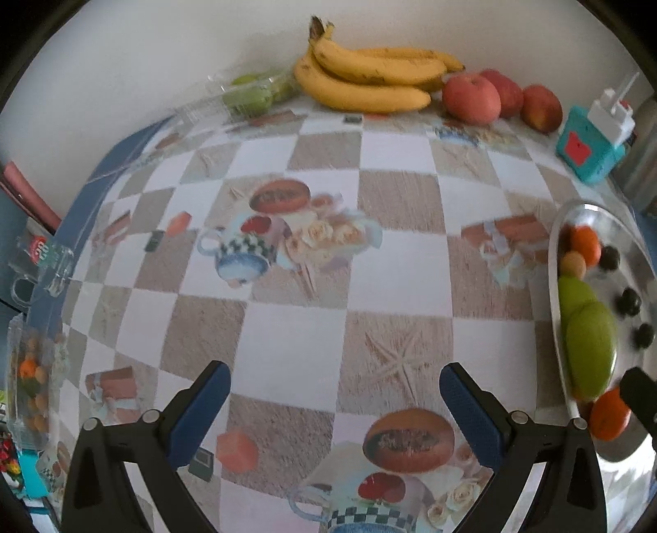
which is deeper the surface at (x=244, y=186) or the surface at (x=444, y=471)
The surface at (x=244, y=186)
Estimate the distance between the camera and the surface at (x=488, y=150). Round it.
20 cm
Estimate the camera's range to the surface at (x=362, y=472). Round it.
11 cm
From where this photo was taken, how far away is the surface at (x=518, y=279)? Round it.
15 cm
